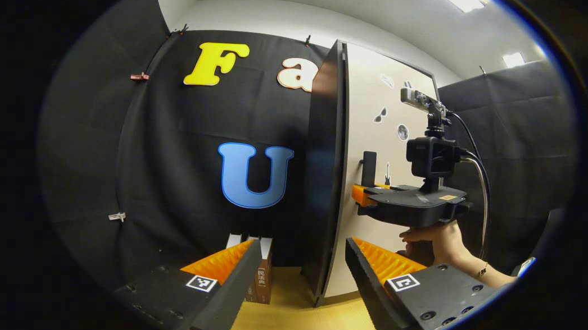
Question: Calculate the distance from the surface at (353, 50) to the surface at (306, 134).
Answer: 49.8 centimetres

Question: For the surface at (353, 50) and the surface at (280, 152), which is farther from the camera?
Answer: the surface at (280, 152)

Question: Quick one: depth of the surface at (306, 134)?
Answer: 83.4 centimetres

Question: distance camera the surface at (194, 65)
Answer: 66.9 centimetres

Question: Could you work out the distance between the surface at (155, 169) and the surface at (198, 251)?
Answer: 47.9 centimetres

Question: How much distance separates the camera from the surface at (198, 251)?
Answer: 69.0 centimetres

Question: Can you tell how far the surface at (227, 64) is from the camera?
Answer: 71.7 centimetres

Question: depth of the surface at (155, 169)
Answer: 63.8 centimetres

